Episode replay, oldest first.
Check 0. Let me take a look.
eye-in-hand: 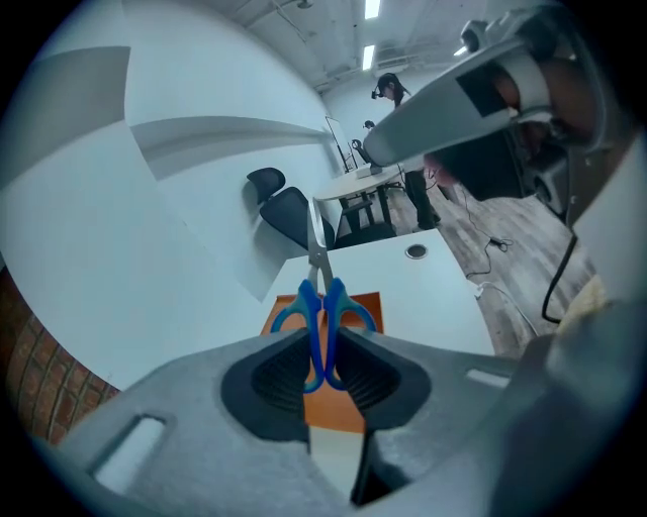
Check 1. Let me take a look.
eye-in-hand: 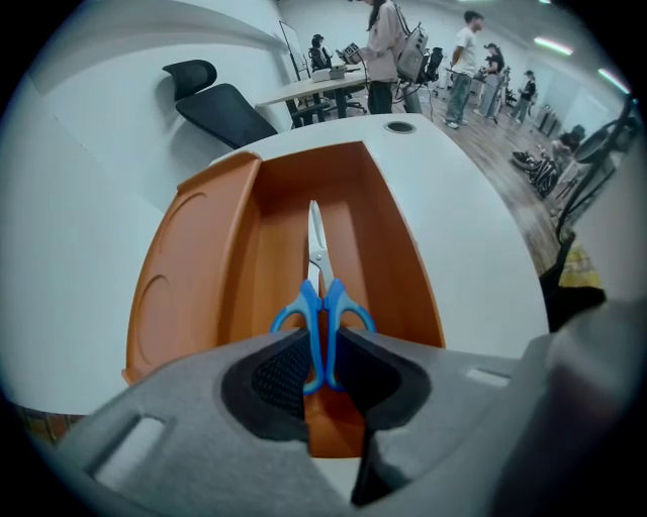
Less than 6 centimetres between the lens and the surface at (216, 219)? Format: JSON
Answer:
{"answer": false}
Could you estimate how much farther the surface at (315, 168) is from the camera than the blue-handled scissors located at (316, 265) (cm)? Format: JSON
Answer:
{"answer_cm": 3.9}
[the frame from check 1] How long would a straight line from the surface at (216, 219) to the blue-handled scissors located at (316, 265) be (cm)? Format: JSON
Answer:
{"answer_cm": 9.5}
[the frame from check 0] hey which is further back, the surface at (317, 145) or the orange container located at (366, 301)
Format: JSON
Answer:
{"answer": "surface at (317, 145)"}
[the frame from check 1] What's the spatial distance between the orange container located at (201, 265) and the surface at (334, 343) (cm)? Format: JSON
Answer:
{"answer_cm": 11.2}
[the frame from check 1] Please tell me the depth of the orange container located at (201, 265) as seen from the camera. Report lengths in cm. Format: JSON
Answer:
{"answer_cm": 9.7}
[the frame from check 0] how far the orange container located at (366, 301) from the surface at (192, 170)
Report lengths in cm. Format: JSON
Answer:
{"answer_cm": 81.8}
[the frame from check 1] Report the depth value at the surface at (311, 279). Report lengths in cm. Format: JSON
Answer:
{"answer_cm": 12.0}
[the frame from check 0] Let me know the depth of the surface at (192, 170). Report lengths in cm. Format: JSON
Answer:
{"answer_cm": 48.6}
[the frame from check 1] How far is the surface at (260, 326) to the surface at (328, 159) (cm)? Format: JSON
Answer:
{"answer_cm": 18.5}
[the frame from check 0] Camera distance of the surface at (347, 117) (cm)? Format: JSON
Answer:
{"answer_cm": 326.2}
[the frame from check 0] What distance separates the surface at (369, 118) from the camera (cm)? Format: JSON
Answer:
{"answer_cm": 319.0}
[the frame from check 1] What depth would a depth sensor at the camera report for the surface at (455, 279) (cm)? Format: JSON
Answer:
{"answer_cm": 11.7}
